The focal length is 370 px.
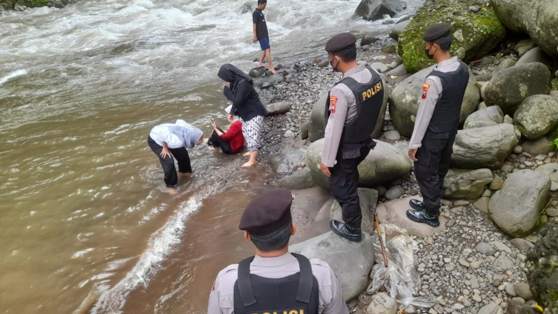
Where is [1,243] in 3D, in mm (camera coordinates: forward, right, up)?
(5402, -4076, -1269)

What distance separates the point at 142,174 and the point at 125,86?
5.28 meters

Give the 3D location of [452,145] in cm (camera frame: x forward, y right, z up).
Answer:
(415, 196, 13)

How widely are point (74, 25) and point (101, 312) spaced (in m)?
18.0

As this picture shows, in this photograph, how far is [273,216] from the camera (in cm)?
205

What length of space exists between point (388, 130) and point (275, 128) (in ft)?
8.13

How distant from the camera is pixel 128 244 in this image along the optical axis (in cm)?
529

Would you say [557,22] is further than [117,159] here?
No

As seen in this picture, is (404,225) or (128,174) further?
(128,174)

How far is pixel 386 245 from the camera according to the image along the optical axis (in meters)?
4.13

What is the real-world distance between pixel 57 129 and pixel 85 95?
2.18 m

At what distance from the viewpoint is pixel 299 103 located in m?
8.35

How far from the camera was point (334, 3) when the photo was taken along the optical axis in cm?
1702

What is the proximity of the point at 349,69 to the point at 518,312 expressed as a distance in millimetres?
2577

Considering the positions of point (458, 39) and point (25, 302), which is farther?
point (458, 39)

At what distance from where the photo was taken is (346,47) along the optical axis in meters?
3.48

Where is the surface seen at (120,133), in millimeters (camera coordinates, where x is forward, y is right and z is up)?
(8367, -3608, 528)

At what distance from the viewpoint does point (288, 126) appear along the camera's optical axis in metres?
7.65

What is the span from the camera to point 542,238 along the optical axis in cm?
289

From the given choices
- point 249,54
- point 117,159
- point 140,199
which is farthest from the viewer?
point 249,54

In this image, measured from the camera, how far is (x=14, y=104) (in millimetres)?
10359

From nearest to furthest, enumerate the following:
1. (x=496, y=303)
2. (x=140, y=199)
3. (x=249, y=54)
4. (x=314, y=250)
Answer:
1. (x=496, y=303)
2. (x=314, y=250)
3. (x=140, y=199)
4. (x=249, y=54)

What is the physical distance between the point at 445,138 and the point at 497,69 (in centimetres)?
374
